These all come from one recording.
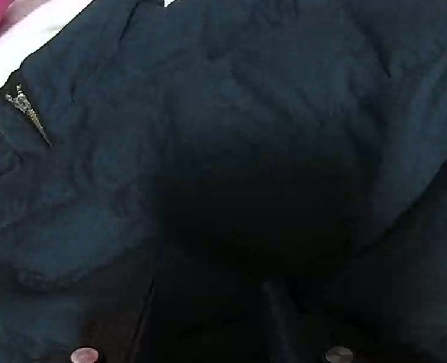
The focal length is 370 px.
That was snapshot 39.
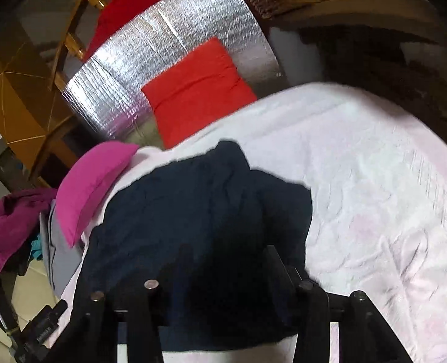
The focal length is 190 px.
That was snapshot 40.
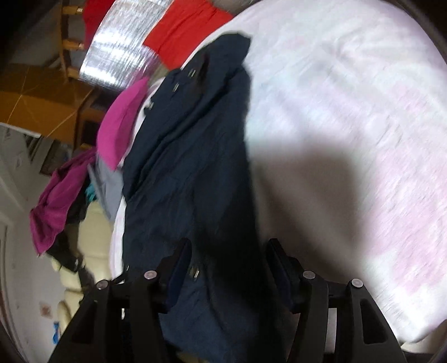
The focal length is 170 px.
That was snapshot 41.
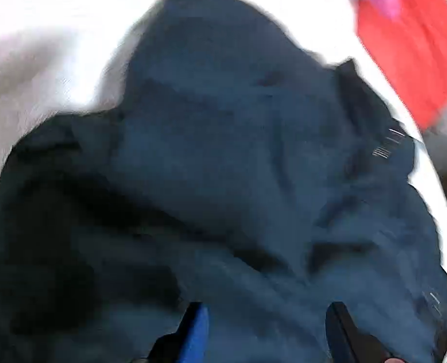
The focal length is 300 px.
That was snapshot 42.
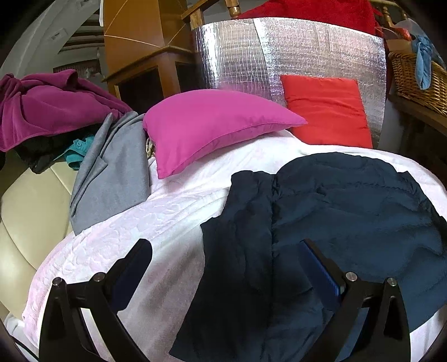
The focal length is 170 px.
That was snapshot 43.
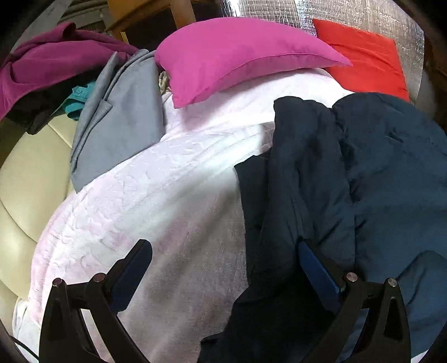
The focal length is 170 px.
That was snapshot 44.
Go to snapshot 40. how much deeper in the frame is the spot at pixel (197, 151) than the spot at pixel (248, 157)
Around 13.5 cm, I think.
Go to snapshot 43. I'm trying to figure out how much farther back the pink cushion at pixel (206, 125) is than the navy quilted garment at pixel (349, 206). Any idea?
I'd say 16.9 cm.
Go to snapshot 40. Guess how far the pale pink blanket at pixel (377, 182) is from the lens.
Roughly 19.8 cm from the viewpoint.
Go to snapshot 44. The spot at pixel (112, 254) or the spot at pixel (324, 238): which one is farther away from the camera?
It's the spot at pixel (112, 254).
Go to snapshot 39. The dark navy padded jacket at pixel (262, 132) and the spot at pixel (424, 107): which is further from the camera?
The dark navy padded jacket at pixel (262, 132) is more distant.
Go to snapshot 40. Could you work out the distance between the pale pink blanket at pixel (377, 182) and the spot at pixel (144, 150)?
The distance is about 65.5 cm.
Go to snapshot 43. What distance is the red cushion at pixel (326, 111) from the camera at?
Looks like 56.9 cm.
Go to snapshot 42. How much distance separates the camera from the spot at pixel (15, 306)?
Looks like 9.6 cm.
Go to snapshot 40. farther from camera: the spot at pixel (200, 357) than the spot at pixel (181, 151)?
no
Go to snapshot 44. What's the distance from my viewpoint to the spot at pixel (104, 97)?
It's about 33.1 cm away.
